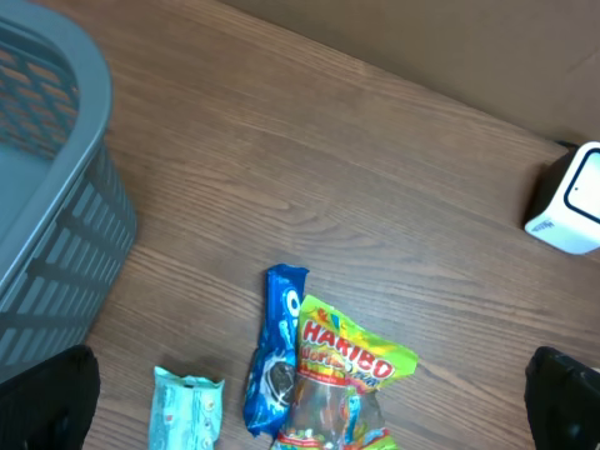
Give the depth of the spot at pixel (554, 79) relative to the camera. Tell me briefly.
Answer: Maybe 0.517 meters.
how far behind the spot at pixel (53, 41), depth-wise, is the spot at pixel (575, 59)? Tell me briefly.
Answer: Just about 0.227 meters.
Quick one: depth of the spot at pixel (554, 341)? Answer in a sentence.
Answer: The depth is 0.518 meters.
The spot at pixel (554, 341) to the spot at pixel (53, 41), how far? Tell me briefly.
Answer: Around 0.613 meters, point to point.
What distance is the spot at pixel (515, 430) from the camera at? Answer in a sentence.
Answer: The spot at pixel (515, 430) sits about 0.482 meters away.
